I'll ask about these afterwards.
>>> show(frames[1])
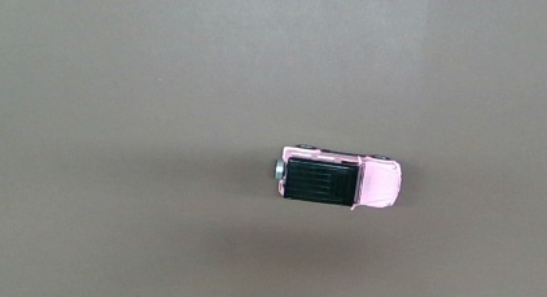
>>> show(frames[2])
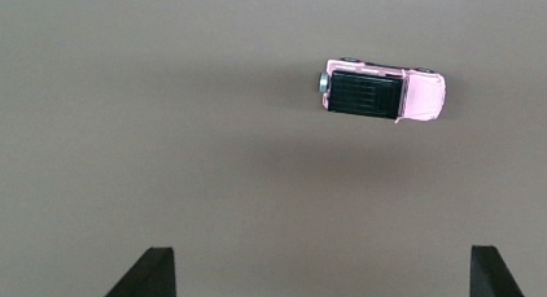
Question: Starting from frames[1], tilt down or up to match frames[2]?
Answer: down

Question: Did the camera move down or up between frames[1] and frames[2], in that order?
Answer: down

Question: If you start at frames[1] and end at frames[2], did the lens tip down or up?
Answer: down

